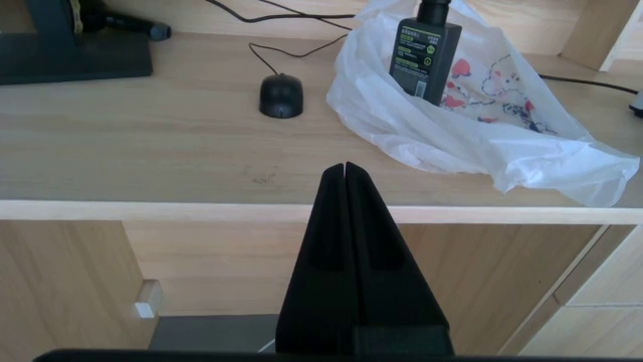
**How much distance separates the camera from the bottle at (x=422, y=55) in centimeters? Digits only.**
34.3

**What's the camera's distance to point (x=489, y=331) in centimeters? Digits only.**
45.3

**Guess how far the bag at (x=472, y=101) is from the lens. Answer in centimeters. Digits only.**
41.8

**What's the range from the camera to point (x=161, y=50) in centimeters? Digits only.**
48.4

